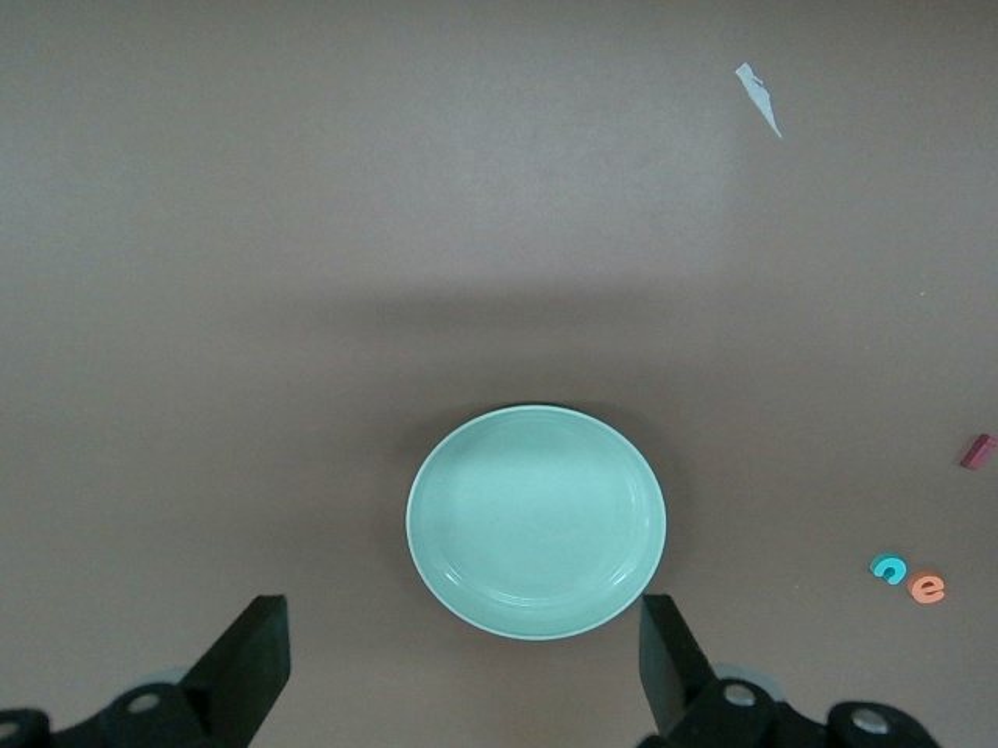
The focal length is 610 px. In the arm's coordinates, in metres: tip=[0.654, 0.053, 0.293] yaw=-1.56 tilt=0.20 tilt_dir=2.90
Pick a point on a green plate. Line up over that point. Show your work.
Green plate: pixel (535, 518)
Going straight down, the gripper lands at: (509, 353)
Error right in the picture ≈ 0.019 m
Error up in the picture ≈ -0.132 m
Picture right, in the arm's axes = (cos(yaw), sin(yaw)) = (cos(-1.56), sin(-1.56)) = (0.011, -1.000)
Picture up, in the arm's axes = (-sin(yaw), cos(yaw)) = (1.000, 0.011)
Move = error right × picture right + error up × picture up = 0.019 × (0.011, -1.000) + (-0.132) × (1.000, 0.011) = (-0.132, -0.020) m
Goal = tip + move = (0.654, 0.053) + (-0.132, -0.020) = (0.522, 0.033) m
Distance to move = √((-0.132)² + (-0.020)²) = 0.134 m
Already lined up (within 0.02 m)? 0.134 ≥ 0.02, so no
